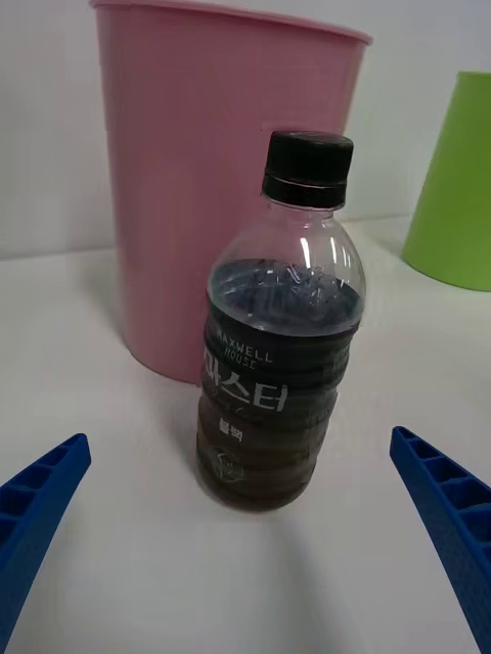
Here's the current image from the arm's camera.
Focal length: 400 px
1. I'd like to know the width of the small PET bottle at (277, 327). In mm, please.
63 mm
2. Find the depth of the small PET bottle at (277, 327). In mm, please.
150 mm
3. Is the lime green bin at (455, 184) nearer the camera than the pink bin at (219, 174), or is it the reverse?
the pink bin
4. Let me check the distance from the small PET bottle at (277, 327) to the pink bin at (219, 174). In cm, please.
10.6 cm
